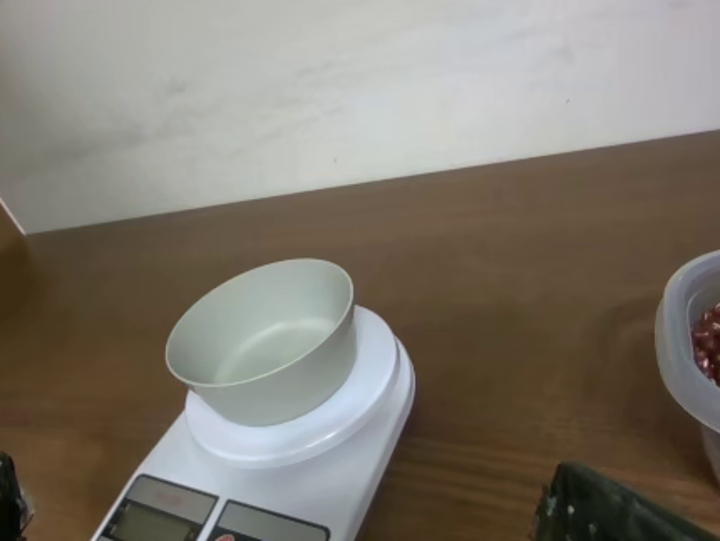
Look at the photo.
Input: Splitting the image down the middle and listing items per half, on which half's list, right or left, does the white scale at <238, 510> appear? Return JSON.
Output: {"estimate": "left"}
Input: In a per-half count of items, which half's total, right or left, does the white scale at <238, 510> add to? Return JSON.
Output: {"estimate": "left"}
